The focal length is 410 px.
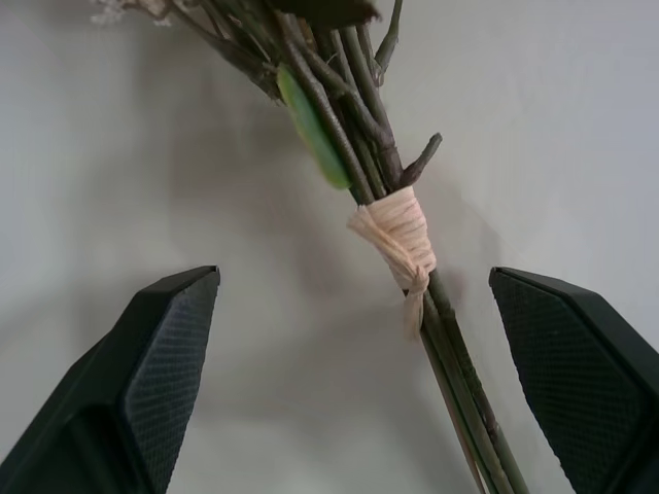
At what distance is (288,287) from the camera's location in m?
0.108

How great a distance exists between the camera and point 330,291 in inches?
4.21

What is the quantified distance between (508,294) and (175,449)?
0.248 feet

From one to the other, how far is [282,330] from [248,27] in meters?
0.073

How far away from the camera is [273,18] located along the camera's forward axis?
78 millimetres

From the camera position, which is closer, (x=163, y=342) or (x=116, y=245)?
(x=163, y=342)

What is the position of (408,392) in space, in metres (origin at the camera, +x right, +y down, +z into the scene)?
(0.020, 0.037, 0.103)

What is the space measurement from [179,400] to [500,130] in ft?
0.348

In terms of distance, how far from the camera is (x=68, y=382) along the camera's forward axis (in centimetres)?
6.0

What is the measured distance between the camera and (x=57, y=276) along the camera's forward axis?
0.109 metres

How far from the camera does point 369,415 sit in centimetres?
10.3

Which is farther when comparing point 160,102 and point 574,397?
point 160,102

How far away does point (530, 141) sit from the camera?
11.4 cm

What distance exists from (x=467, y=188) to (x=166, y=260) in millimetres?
85

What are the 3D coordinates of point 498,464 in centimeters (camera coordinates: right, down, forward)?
(3.8, 4.9, 9.0)

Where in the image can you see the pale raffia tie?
[401,232]

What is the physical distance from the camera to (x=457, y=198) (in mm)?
112
